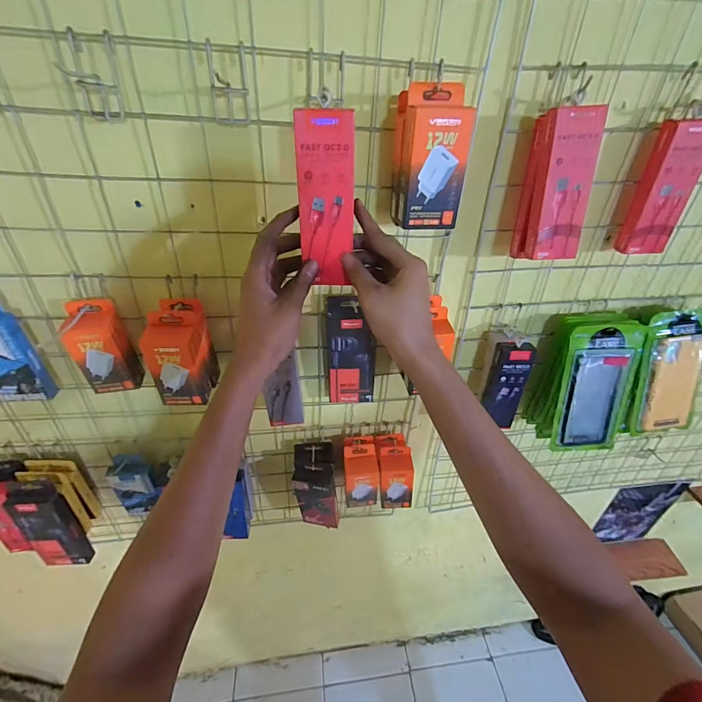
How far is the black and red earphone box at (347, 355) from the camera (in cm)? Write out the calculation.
Edges: (349, 294), (352, 403)
True size ≈ 16.0 cm
Size in the image = √((352 - 349)² + (403 - 294)²) = 109 px
Focal length ≈ 360 px
Distance from the camera = focal length · true size / size in the image = 360 · 16.0 / 109 = 52.8 cm
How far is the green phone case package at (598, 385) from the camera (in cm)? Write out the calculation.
Edges: (609, 325), (585, 449)
True size ≈ 19.9 cm
Size in the image = √((609 - 585)² + (449 - 325)²) = 126 px
Distance from the camera = focal length · true size / size in the image = 360 · 19.9 / 126 = 56.9 cm
